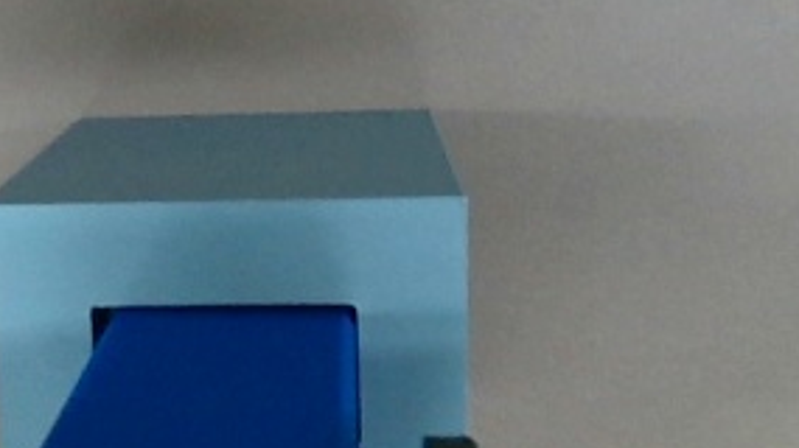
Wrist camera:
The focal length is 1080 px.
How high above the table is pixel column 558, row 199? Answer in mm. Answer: 0
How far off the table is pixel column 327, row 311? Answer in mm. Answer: 78
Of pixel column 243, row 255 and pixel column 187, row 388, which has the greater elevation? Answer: pixel column 187, row 388
